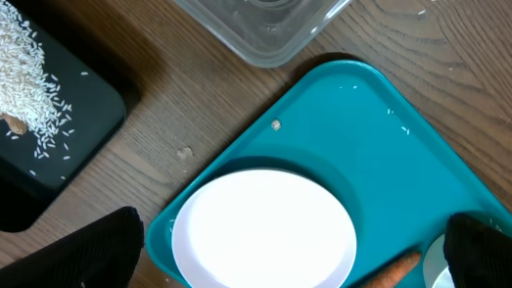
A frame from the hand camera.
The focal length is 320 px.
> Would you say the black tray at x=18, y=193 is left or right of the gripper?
left
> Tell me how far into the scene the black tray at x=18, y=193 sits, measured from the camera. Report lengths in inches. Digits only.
12.4
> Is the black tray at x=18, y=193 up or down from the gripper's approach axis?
down
